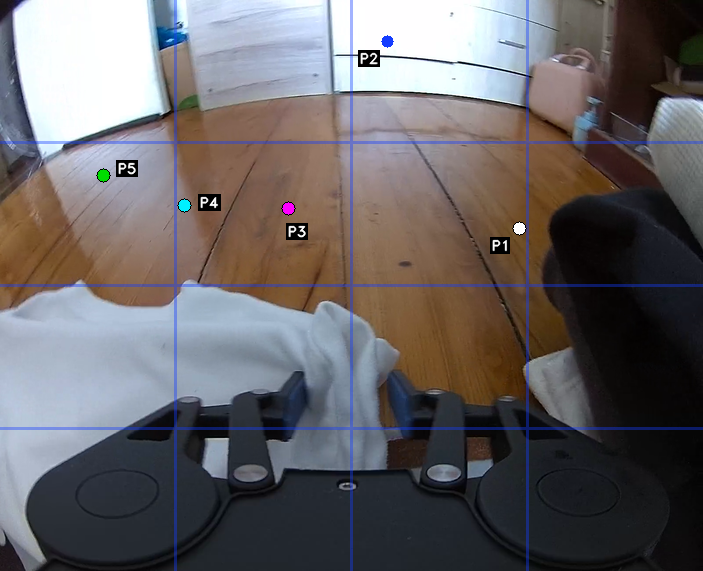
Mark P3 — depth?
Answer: 34.8 cm
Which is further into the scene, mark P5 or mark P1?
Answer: mark P5
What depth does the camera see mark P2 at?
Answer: 71.2 cm
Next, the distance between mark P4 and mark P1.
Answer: 39.9 cm
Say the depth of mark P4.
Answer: 37.4 cm
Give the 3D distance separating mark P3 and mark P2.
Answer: 76.6 cm
